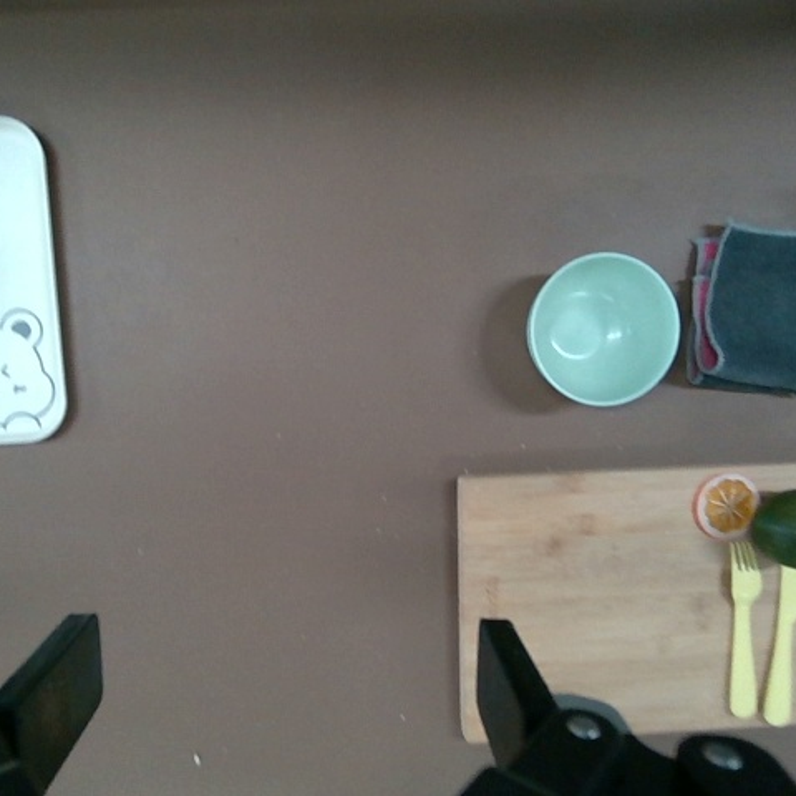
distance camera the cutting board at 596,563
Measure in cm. ~55.5 cm
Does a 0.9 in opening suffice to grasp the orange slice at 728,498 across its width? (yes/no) no
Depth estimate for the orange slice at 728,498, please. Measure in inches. ~21.7 in
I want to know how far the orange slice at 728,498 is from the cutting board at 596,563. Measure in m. ~0.127 m
